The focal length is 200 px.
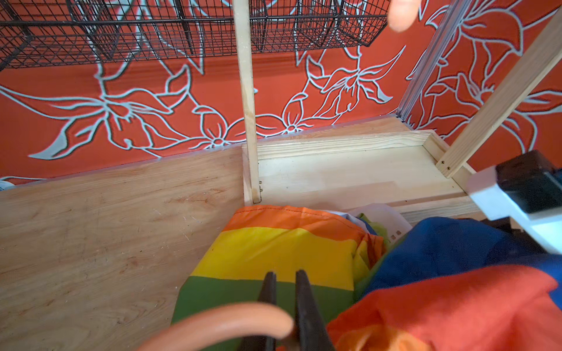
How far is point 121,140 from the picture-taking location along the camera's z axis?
1.566 ft

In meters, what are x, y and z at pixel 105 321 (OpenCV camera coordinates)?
(-0.272, 0.215, 0.298)

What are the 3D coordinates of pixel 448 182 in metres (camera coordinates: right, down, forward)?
(0.430, 0.032, 0.515)

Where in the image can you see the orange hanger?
[227, 319]

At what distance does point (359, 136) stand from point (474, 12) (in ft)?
1.366

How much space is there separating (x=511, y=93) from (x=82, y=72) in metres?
0.817

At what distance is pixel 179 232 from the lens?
0.392 m

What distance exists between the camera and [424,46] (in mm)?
606

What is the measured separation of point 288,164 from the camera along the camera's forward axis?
521 mm

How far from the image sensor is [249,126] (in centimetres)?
30.0

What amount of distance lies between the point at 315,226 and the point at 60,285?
0.428 meters

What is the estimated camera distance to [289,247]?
267 mm

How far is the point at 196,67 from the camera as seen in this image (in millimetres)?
432

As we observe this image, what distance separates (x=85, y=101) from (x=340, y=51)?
0.594 metres

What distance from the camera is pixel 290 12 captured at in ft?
1.370

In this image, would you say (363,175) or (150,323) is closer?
(150,323)

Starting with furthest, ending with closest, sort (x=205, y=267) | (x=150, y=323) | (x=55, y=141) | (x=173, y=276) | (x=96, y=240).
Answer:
(x=55, y=141), (x=96, y=240), (x=173, y=276), (x=150, y=323), (x=205, y=267)
